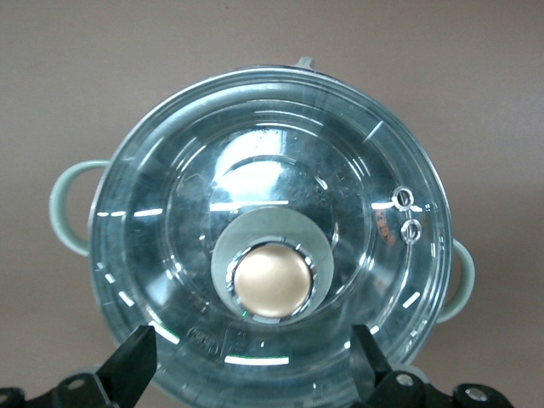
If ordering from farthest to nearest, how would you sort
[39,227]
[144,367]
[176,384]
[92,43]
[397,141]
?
1. [39,227]
2. [92,43]
3. [176,384]
4. [397,141]
5. [144,367]

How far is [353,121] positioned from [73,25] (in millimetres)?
302

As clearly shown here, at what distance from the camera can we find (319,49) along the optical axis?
33.6 centimetres

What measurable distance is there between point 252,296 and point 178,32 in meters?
0.289

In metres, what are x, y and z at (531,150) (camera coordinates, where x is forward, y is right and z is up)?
(0.355, 0.280, 0.062)

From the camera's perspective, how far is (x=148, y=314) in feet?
0.805

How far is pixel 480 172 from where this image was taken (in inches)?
14.04

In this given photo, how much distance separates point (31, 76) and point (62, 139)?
6.8cm

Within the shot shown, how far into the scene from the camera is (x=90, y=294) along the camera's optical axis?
36.0 cm

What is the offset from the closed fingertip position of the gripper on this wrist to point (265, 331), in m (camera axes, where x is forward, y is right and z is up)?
(0.106, 0.003, -0.039)

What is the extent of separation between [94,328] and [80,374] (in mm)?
303

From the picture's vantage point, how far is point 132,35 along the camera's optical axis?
32.9 centimetres

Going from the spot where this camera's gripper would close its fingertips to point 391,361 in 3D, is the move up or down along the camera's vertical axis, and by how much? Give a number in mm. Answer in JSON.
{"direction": "down", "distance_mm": 41}

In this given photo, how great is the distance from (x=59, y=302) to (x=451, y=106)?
0.476 meters

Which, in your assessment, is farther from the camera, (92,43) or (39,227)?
(39,227)

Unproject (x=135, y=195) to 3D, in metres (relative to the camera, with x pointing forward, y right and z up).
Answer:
(0.234, -0.099, 0.008)

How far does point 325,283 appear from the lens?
7.15 inches

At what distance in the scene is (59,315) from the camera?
0.362 meters

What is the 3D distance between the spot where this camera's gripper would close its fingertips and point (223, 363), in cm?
11.1

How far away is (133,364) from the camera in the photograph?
12.6 centimetres

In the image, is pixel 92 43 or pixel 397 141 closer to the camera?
pixel 397 141

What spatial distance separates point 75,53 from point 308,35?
0.236 metres

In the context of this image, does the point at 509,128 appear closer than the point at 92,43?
No

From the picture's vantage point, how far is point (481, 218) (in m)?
0.363

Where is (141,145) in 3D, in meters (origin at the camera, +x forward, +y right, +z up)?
(0.219, -0.089, 0.041)

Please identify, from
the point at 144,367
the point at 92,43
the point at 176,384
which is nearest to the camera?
the point at 144,367

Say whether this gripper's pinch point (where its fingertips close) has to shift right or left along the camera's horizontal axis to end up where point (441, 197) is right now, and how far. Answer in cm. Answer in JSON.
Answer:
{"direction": "right", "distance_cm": 11.7}
